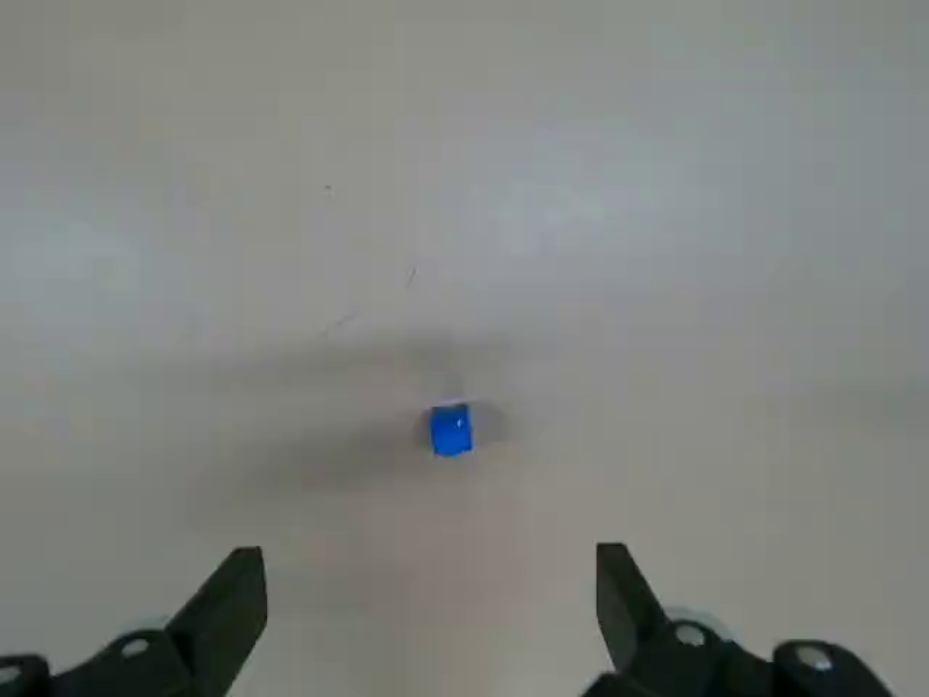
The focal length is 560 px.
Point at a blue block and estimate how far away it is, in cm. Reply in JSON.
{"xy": [450, 421], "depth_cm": 43.9}
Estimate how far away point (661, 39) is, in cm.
42.2
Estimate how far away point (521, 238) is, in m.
0.444
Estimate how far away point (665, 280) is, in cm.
44.6
